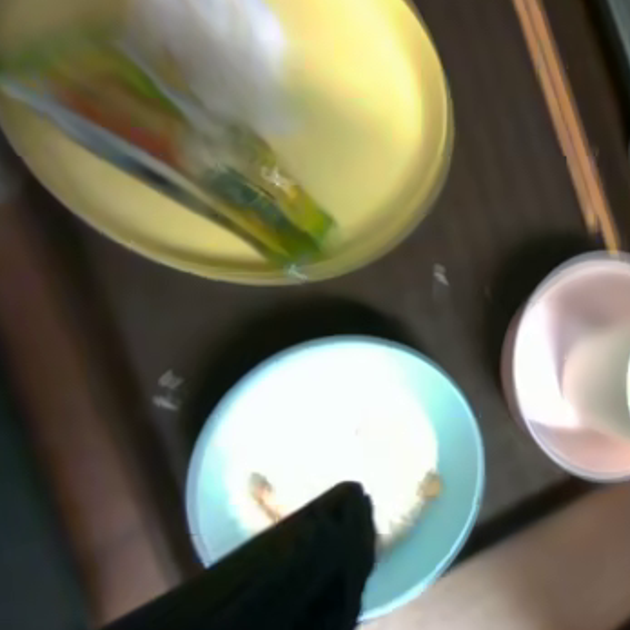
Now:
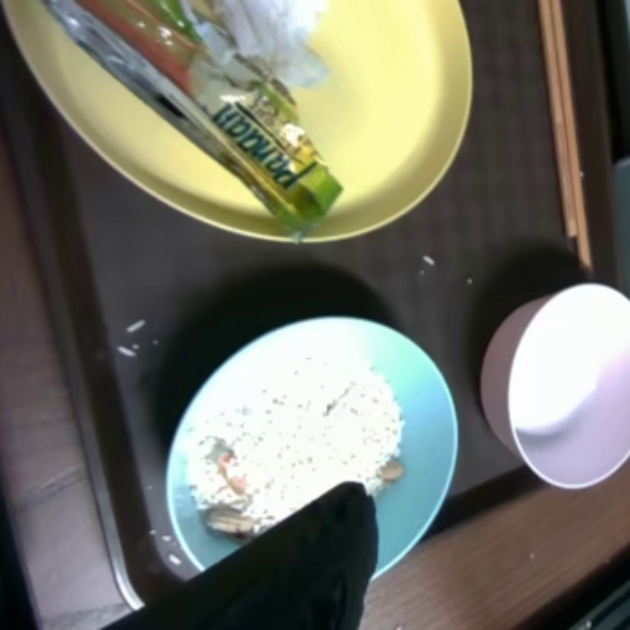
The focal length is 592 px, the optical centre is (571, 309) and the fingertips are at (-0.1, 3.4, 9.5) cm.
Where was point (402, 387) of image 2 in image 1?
[432, 405]
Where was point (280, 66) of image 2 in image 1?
[251, 119]
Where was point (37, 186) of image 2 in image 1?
[67, 278]
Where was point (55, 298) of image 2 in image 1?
[96, 369]
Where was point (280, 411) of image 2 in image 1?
[309, 440]
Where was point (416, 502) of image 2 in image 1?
[454, 515]
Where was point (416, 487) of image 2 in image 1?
[453, 500]
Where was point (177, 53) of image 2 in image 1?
[160, 131]
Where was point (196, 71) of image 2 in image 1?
[181, 144]
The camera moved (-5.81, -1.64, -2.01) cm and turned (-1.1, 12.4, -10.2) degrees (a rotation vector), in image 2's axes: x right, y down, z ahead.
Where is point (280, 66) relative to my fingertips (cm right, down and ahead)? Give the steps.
In image 1: (251, 119)
Lens distortion: small
Corrected for the turn = (251, 119) rotated by (1.1, -12.4, 10.2) degrees = (107, 1)
Shift in x = 107 - 280 = -173 px
Pixels from centre = 107 - 571 = -464 px
Depth = (focal length * move right - pixels from centre * move ahead) / shift = (592 * (-5.81) - (-464) * (-2.01)) / (-173) = (-3439.52 - 932.64) / (-173) = -4372.16 / (-173) = 25.3 cm
Right of the camera ~ -12.6 cm
Down from the camera ~ -10.5 cm
Offset = (right, down, depth) - fingertips = (-12.6, -10.5, 25.3) - (-0.1, 3.4, 9.5) = (-12.5, -13.9, 15.8) cm
Would closing now pinch that exact spot? no
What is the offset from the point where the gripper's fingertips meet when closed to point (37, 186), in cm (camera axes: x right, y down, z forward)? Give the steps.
In image 1: (67, 278)
Lens distortion: small
Corrected for the turn = (67, 278) rotated by (1.1, -12.4, 10.2) degrees = (-191, 132)
Shift in x = -191 - 37 = -228 px
Pixels from centre = -191 - 571 = -762 px
Depth = (focal length * move right - pixels from centre * move ahead) / shift = (592 * (-5.81) - (-762) * (-2.01)) / (-228) = (-3439.52 - 1531.62) / (-228) = -4971.14 / (-228) = 21.8 cm
Right of the camera ~ -20.0 cm
Down from the camera ~ -4.6 cm
Offset = (right, down, depth) - fingertips = (-20.0, -4.6, 21.8) - (-0.1, 3.4, 9.5) = (-19.9, -8.0, 12.3) cm
Would closing now pinch that exact spot? no
